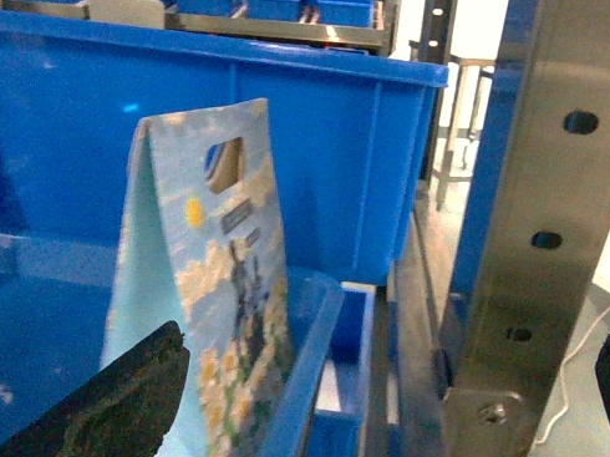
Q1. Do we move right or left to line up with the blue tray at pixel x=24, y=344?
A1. Left

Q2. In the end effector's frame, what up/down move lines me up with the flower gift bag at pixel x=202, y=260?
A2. Down: 3.2 centimeters

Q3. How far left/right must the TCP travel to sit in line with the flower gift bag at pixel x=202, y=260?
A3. Left: 6.4 centimeters

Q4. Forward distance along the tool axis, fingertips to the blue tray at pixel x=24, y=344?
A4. 15.1 centimeters

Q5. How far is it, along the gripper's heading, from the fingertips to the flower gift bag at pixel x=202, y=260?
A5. 7.5 centimeters

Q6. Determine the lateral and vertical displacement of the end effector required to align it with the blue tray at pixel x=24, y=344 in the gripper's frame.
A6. Left: 21.4 centimeters, down: 14.7 centimeters

